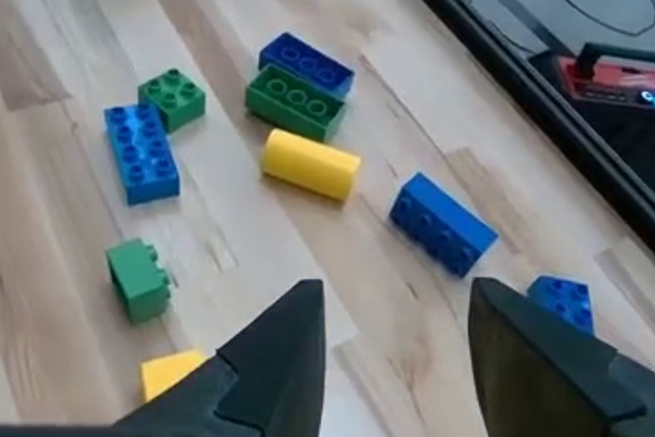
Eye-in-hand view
### If I drag the long blue brick near (140, 153) straight away from the yellow cylinder near (307, 162), which way does it move in the image, left or right?
Left.

### Knock the yellow cylinder near (307, 162) into the long blue brick near (140, 153): which way does the long blue brick near (140, 153) go on camera, right or left?
Left.

